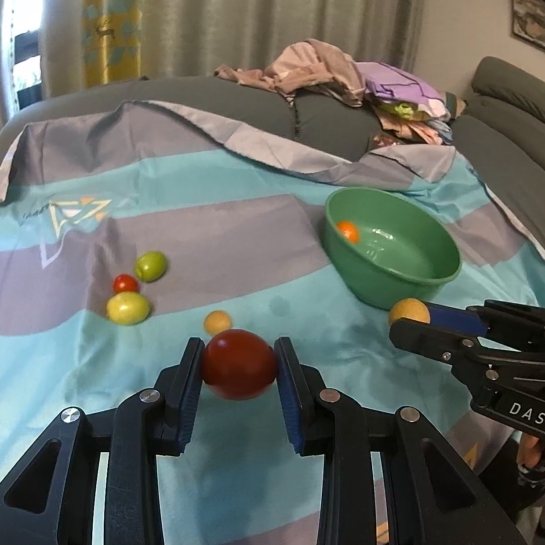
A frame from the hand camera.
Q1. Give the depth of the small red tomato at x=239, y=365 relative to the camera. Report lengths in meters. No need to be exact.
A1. 0.10 m

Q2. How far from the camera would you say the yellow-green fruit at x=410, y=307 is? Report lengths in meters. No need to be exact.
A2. 0.14 m

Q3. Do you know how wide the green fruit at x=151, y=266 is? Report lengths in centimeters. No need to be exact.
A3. 4 cm

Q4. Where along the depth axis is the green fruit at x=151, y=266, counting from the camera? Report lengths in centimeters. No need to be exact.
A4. 30 cm

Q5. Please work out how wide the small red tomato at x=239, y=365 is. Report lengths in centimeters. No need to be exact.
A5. 3 cm

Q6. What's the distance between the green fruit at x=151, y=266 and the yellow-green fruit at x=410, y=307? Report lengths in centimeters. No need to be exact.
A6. 26 cm

